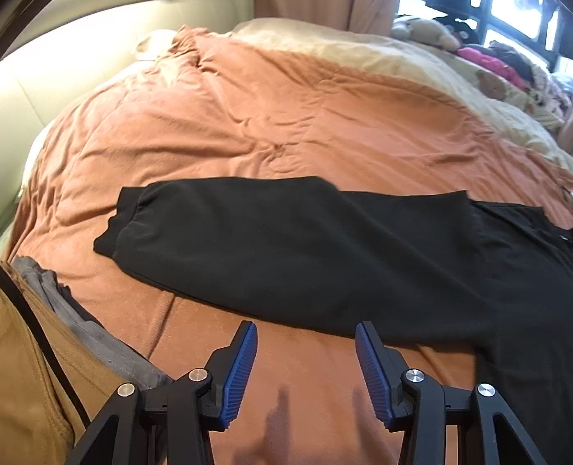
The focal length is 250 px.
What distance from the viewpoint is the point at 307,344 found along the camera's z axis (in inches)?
7.29

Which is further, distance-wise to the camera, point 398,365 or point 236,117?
point 236,117

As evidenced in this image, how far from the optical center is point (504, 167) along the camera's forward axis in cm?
41.0

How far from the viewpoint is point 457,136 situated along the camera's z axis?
46.9 centimetres

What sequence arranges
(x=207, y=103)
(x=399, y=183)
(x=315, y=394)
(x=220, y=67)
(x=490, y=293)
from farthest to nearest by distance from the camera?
1. (x=220, y=67)
2. (x=207, y=103)
3. (x=399, y=183)
4. (x=490, y=293)
5. (x=315, y=394)

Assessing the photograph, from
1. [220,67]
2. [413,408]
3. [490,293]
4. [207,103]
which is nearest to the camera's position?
[413,408]

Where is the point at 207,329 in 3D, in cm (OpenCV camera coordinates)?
(-6.8, 8.0, 19.1)

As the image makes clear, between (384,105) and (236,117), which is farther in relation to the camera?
(384,105)

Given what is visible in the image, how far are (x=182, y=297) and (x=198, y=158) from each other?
0.751 ft

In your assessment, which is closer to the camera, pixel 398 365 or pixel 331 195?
pixel 398 365

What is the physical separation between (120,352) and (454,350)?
28.4 cm

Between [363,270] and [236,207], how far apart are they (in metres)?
0.154

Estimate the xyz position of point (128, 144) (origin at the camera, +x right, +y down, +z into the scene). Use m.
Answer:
(-0.235, -0.137, 0.302)

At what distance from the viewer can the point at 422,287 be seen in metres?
0.206

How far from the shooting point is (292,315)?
0.196 meters

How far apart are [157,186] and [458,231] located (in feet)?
1.285

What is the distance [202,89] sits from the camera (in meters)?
0.420

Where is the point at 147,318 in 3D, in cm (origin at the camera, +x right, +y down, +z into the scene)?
(-12.8, 7.4, 19.4)

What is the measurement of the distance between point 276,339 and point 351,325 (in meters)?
0.062

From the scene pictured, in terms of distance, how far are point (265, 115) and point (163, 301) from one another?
1.309ft

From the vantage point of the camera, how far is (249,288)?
20.9 cm

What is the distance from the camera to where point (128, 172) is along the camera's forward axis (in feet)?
1.003

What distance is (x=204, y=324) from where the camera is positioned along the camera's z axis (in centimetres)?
19.4
